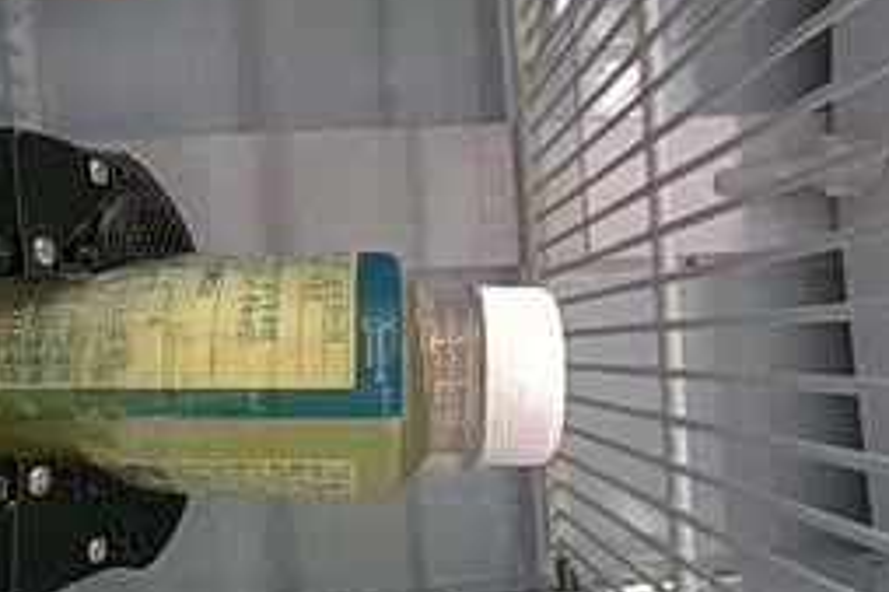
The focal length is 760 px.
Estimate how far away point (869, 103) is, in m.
0.429
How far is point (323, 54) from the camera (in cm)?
45.1
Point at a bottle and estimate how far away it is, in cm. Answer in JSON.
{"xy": [236, 373], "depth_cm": 14.2}
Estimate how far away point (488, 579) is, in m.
0.468
